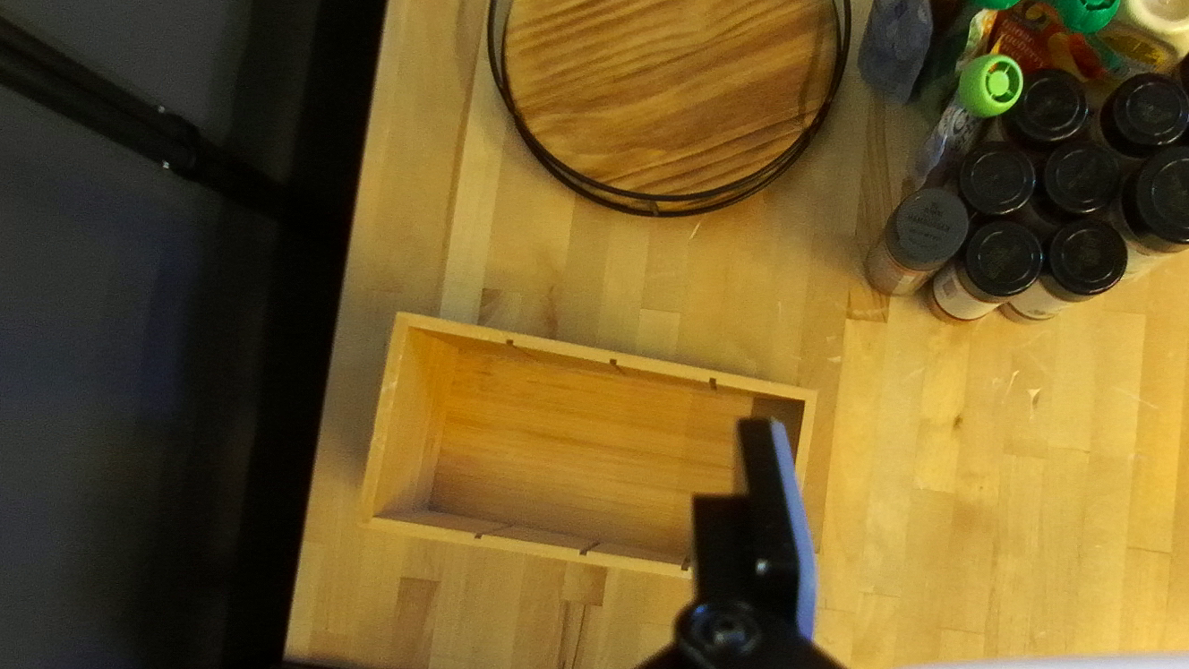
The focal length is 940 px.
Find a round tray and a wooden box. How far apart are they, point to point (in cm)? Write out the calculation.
Round tray: at (667, 19), depth ≈ 64.2 cm
Wooden box: at (553, 441), depth ≈ 63.9 cm
Offset across the image ≈ 29.9 cm
Depth offset = 64.2 - 63.9 = 0.3 cm
Distance = sqrt(offset across the image^2 + depth offset^2) = sqrt(29.9^2 + 0.3^2) = 29.9 cm
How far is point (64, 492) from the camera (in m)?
0.627
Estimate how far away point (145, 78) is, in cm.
68.8
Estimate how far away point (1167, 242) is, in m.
0.512
